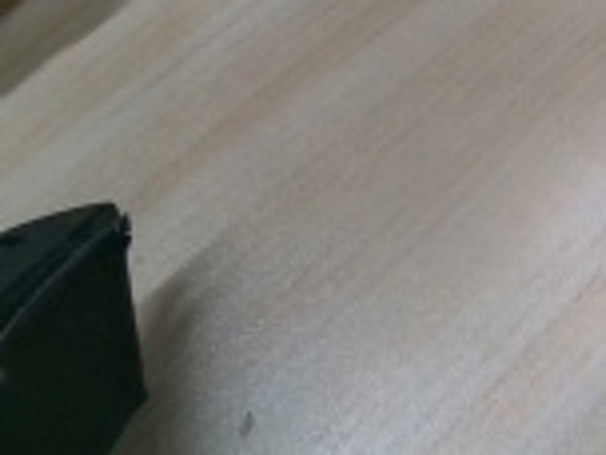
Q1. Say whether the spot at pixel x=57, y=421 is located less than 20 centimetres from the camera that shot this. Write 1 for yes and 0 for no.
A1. 1

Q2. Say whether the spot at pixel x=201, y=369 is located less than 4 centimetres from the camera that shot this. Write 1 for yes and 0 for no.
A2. 0

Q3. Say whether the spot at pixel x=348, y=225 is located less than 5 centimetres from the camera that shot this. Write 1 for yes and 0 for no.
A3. 0

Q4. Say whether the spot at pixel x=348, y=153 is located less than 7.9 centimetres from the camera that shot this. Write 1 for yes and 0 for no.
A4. 0

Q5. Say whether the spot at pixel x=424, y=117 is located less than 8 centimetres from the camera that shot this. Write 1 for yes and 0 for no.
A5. 0

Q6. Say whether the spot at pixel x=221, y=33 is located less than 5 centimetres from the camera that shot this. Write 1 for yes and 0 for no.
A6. 0

